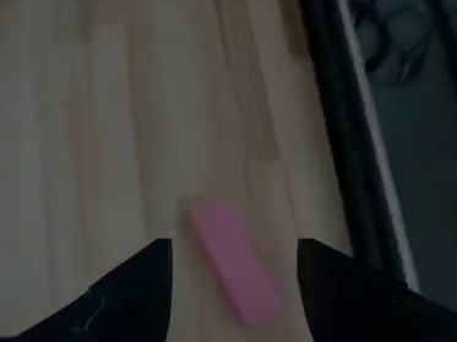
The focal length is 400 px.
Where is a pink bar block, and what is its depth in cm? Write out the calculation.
Position in the image: (254, 294)
Edges: (208, 202), (266, 321)
Span in pixels = √((266 − 208)² + (321 − 202)²) = 132 px
True span ≈ 7.9 cm
Distance = focal length × true span ÷ span in pixels = 400 × 7.9 ÷ 132 = 23.9 cm
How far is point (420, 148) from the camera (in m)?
1.26
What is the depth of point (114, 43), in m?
0.27
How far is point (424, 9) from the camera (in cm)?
143.1
